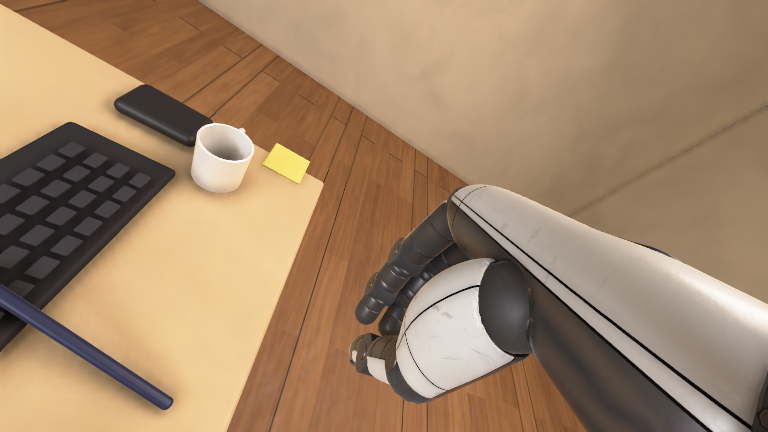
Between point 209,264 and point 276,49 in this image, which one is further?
point 276,49

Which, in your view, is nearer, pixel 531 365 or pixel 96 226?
pixel 96 226

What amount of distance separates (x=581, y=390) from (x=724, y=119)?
3576 mm

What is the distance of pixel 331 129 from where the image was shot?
216.1cm

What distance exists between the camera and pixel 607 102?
7.544 ft

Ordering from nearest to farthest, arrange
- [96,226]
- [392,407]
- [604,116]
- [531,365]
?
[96,226] < [392,407] < [531,365] < [604,116]

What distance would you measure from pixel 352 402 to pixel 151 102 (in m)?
1.217

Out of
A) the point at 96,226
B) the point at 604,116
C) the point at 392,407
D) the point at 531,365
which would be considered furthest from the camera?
the point at 604,116

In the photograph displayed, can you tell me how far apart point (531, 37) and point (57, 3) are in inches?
108.06

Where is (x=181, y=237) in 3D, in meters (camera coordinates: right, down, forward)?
(-0.329, 0.035, 0.466)

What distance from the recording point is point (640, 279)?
7.0 centimetres

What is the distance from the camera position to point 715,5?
1819 mm

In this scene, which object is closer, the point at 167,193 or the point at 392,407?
the point at 167,193

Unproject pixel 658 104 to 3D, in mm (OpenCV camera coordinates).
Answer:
(2169, -881, 2270)

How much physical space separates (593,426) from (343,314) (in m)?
1.402

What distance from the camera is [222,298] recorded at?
1.482 feet

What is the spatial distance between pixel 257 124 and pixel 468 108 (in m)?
1.687

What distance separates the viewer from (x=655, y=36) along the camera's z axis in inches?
77.33

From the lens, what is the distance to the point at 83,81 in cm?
51.5

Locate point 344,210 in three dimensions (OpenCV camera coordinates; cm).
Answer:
(-24.3, -3.4, 177.0)

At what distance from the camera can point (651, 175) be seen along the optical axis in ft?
8.707

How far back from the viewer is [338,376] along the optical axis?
1.212 meters

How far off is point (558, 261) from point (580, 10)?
2.605 meters
